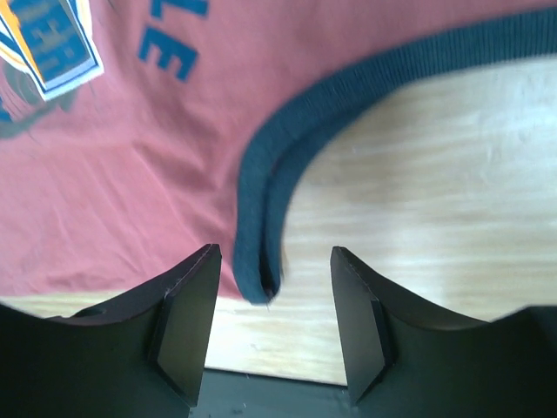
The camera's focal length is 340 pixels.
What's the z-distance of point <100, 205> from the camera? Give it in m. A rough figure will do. 0.24 metres
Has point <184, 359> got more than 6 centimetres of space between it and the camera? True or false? true
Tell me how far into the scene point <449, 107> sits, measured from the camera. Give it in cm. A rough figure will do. 14 centimetres
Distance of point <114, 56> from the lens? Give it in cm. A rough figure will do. 18 centimetres
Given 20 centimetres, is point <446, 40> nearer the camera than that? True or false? true
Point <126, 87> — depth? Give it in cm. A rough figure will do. 19 centimetres
